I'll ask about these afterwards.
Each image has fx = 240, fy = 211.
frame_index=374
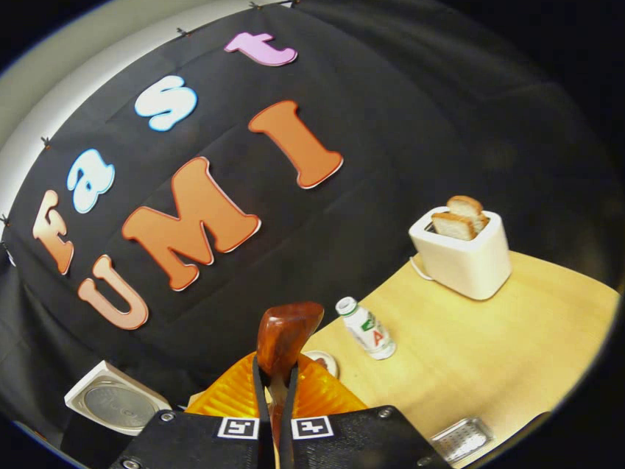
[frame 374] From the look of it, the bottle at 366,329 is 408 mm from the camera.
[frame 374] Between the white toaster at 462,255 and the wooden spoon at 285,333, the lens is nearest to the wooden spoon.
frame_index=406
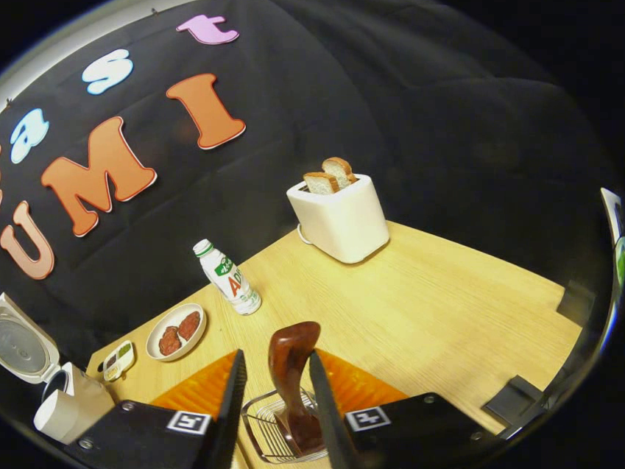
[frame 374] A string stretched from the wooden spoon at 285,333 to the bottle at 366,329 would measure 362 mm.
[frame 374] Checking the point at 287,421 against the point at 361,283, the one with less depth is the point at 287,421.
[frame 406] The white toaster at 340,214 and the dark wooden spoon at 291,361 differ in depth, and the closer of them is the dark wooden spoon.
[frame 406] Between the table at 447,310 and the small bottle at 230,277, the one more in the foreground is the table.
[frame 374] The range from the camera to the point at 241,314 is 706 mm.
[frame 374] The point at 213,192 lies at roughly 631 mm from the camera.
